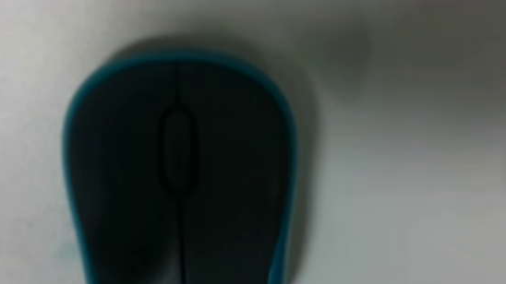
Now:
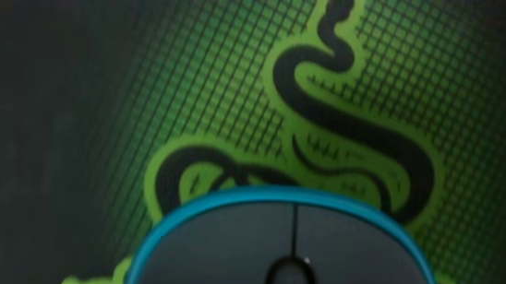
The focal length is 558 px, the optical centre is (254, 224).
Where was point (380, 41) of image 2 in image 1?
out of view
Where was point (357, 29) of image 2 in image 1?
out of view
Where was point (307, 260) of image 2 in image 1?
moved
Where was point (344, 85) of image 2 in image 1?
out of view
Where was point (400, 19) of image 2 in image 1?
out of view
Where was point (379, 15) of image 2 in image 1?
out of view
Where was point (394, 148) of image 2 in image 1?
out of view
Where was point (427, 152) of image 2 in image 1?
out of view
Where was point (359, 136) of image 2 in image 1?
out of view
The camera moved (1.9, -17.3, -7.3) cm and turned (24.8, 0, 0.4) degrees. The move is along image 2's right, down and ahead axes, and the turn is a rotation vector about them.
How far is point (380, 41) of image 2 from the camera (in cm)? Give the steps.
In image 1: out of view, so can't triangulate
Depth by eye ≈ 17.7 cm
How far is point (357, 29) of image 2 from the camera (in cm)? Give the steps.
In image 1: out of view, so can't triangulate
Depth by eye ≈ 17.6 cm
